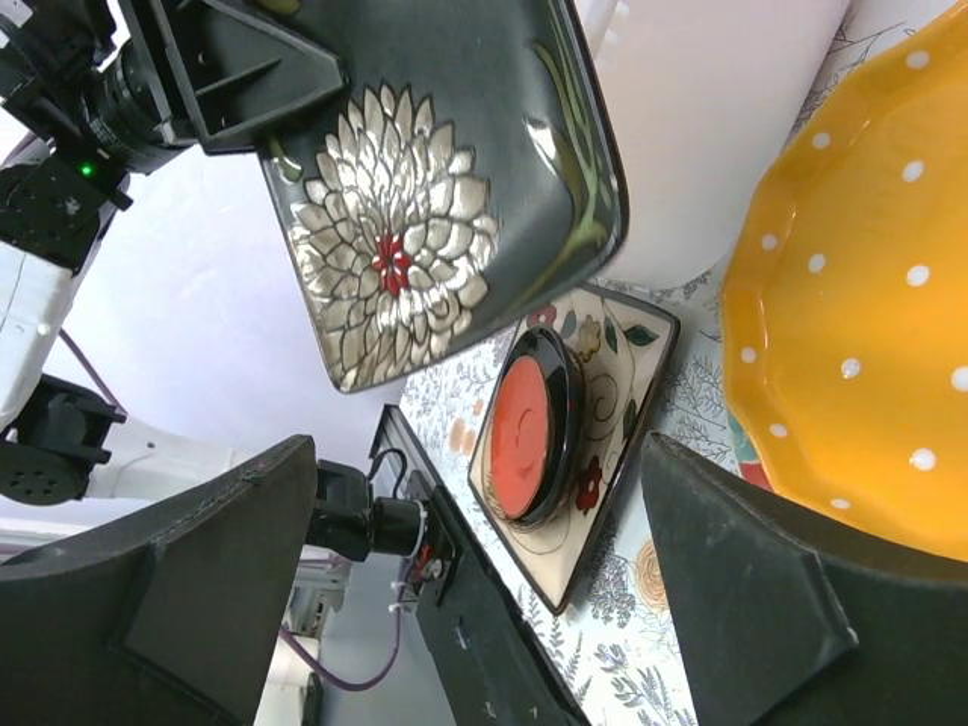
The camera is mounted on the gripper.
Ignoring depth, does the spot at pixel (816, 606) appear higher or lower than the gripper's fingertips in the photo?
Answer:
lower
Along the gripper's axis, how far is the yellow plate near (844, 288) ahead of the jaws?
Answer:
0.100 meters
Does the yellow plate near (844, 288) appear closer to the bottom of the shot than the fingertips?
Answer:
no
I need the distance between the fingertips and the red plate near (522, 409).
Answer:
0.307 meters
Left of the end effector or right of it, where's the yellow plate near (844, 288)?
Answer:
right
